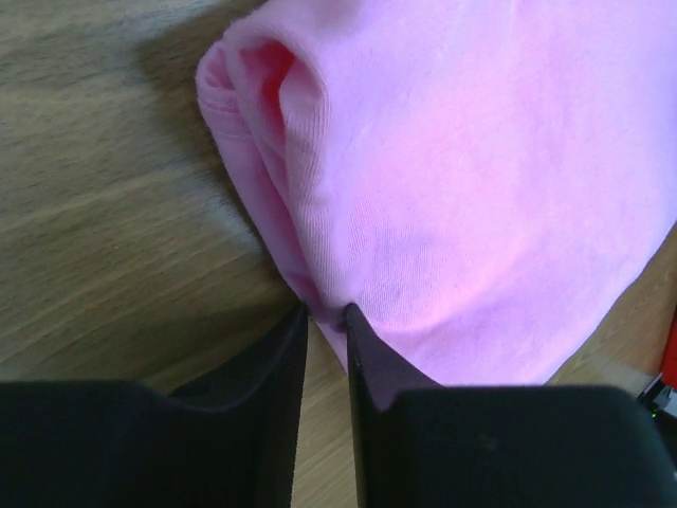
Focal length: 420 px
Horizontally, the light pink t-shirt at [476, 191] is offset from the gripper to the right.
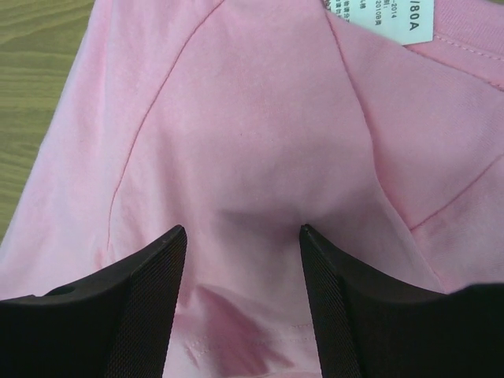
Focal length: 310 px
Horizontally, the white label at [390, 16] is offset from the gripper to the right.
